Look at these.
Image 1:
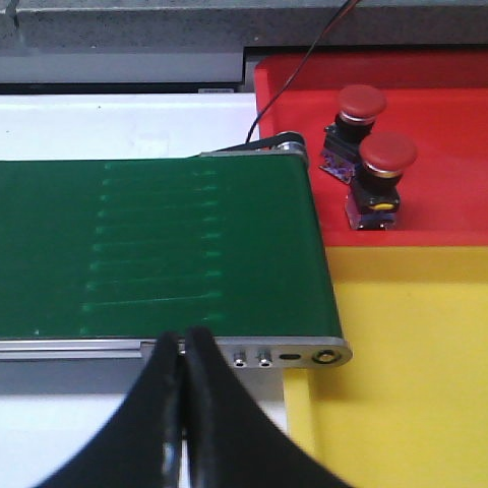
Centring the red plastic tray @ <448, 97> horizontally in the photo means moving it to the left.
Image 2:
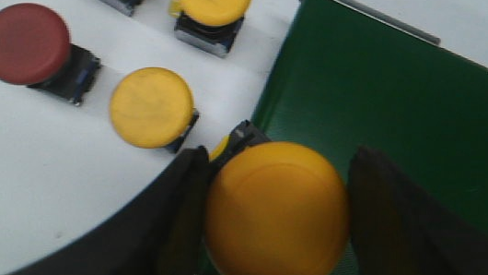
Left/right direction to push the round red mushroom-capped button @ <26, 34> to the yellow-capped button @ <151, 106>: right.
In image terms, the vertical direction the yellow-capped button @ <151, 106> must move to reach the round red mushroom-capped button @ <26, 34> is up.
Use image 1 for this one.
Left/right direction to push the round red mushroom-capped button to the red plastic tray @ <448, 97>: right.
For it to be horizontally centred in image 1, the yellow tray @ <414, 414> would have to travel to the left.
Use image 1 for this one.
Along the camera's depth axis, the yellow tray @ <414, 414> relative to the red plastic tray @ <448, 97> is closer.
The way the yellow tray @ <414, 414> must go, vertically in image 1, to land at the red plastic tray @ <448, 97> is up.
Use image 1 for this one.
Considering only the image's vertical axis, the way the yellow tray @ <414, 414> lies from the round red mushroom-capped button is down.
